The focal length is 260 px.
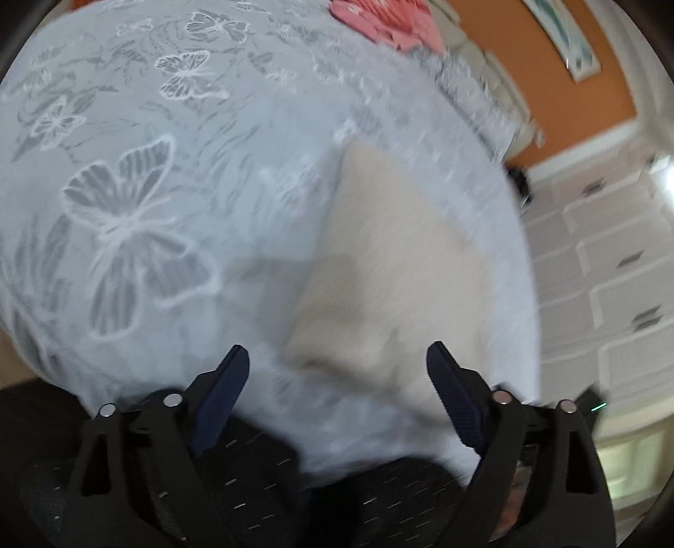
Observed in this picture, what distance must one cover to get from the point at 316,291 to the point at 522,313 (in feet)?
2.569

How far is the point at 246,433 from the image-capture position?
0.447ft

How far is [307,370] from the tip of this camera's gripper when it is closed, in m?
0.078

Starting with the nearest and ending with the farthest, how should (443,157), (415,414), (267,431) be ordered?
1. (267,431)
2. (415,414)
3. (443,157)

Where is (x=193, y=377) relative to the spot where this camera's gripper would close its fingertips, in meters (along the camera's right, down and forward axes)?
(-0.094, 0.033, 0.012)

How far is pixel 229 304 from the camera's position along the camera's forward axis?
172 millimetres

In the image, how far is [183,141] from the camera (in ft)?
0.583

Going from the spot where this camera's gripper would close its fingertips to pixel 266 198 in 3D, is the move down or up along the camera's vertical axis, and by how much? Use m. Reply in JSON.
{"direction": "up", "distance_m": 0.102}

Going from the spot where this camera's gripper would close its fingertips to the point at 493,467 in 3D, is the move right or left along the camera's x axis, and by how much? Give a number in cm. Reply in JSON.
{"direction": "right", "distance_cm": 4.2}

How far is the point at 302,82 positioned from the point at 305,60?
0.323 feet

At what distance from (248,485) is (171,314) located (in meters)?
0.115

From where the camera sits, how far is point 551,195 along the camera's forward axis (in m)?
1.659

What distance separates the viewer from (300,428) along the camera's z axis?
17.6cm

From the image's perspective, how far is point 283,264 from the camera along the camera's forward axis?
8.19 inches

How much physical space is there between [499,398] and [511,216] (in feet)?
4.202

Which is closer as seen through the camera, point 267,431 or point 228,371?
point 228,371

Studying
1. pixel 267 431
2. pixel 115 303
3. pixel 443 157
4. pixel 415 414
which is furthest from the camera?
pixel 443 157

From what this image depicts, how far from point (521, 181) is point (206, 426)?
2621 mm

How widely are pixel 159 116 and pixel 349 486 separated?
37.9 centimetres

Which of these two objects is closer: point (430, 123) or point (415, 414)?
point (415, 414)

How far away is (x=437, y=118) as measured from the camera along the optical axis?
734mm

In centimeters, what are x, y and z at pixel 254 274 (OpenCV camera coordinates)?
(-6.2, 0.0, 19.1)

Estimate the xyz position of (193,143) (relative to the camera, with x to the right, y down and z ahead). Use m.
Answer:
(-0.127, -0.117, 0.183)

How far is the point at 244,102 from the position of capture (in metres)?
0.231

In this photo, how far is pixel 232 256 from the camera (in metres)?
0.184

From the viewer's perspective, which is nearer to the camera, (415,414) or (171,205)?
(171,205)

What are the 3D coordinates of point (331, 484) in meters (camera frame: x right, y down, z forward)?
(-0.004, 0.188, 0.176)
